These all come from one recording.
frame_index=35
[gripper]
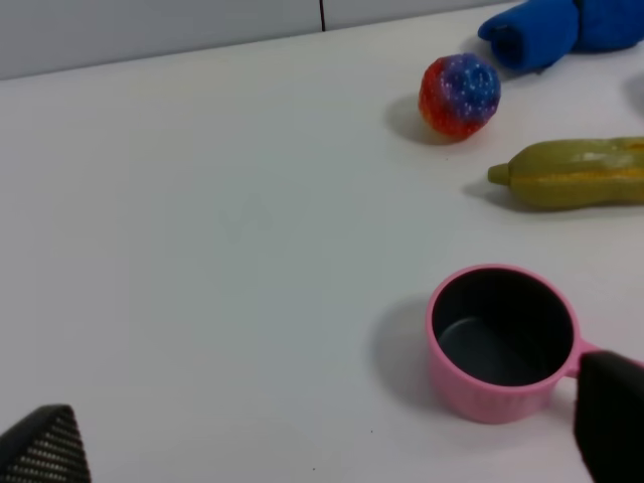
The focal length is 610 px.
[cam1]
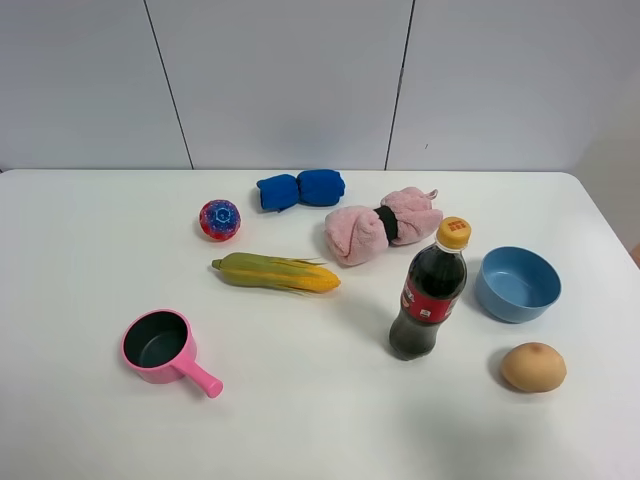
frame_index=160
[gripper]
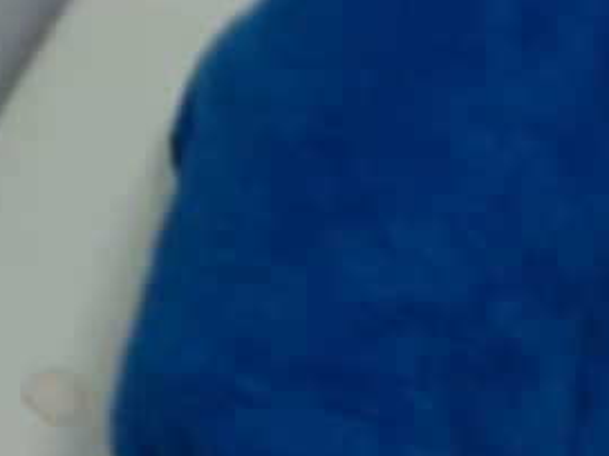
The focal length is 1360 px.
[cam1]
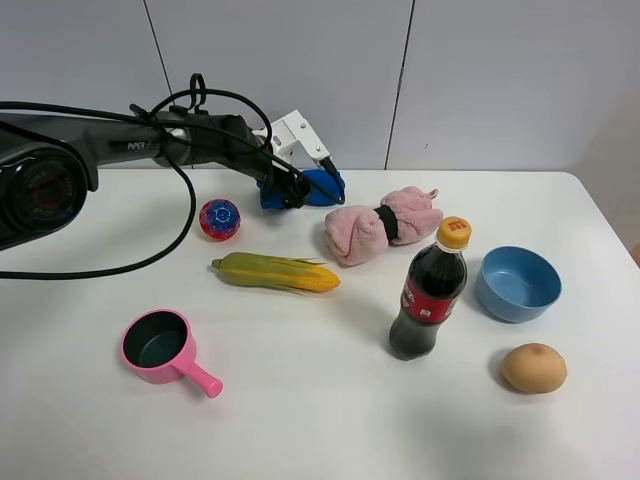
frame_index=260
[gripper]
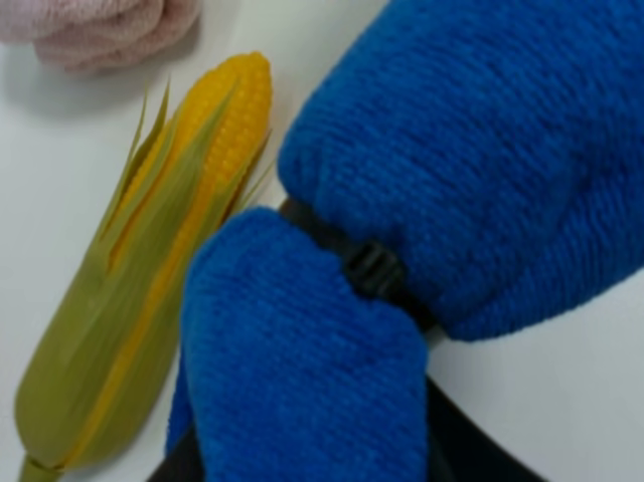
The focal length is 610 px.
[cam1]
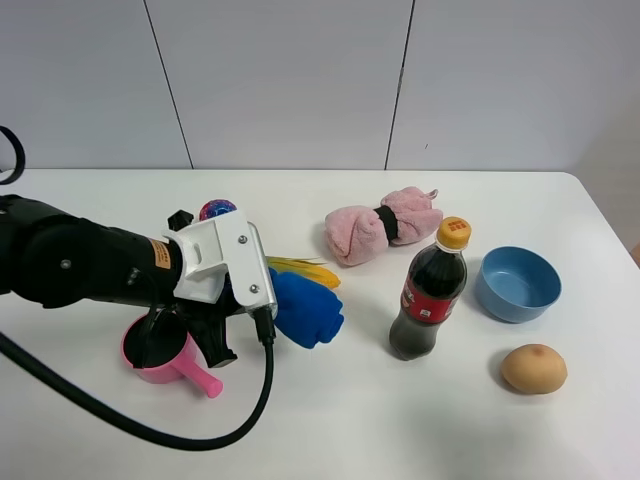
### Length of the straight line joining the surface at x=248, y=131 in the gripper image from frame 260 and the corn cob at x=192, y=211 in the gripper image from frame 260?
It comes to 0.038 m.

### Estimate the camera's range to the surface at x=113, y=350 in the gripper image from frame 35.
Depth: 0.427 m.

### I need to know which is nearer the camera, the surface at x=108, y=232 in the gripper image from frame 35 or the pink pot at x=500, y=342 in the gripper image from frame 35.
The pink pot at x=500, y=342 in the gripper image from frame 35 is the nearer one.

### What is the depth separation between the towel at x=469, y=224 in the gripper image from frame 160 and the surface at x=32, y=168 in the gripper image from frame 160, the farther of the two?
Approximately 0.087 m.

